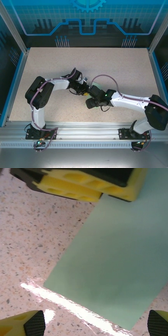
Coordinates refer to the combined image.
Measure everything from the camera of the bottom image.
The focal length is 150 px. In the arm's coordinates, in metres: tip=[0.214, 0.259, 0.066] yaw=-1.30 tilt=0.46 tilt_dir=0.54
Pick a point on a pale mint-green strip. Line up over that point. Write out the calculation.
Pale mint-green strip: pixel (136, 252)
Going straight down, the gripper lands at: (103, 295)
Error right in the picture ≈ 0.032 m
Error up in the picture ≈ 0.043 m
Picture right, in the arm's axes = (cos(yaw), sin(yaw)) = (cos(-1.30), sin(-1.30)) = (0.267, -0.964)
Picture up, in the arm's axes = (-sin(yaw), cos(yaw)) = (0.964, 0.267)
Move = error right * picture right + error up * picture up = 0.032 * (0.267, -0.964) + 0.043 * (0.964, 0.267) = (0.050, -0.019) m
Goal = tip + move = (0.214, 0.259) + (0.050, -0.019) = (0.264, 0.240) m
Length of the move = sqrt(0.050^2 + (-0.019)^2) = 0.053 m
Already lined up (within 0.02 m)? 0.053 >= 0.02, so no
